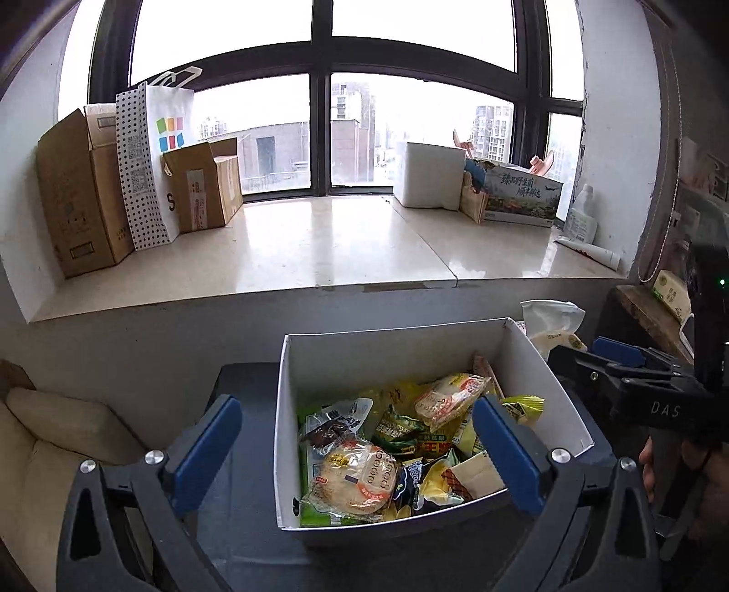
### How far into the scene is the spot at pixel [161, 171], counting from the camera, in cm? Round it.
about 45 cm

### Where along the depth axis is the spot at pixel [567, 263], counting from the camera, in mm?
about 487 mm

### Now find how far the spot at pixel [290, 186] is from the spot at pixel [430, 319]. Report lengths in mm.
about 654 mm

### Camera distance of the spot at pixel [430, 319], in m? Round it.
about 0.43 m

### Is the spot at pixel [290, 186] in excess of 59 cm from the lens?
yes

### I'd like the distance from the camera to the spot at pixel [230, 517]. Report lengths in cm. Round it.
about 23 cm

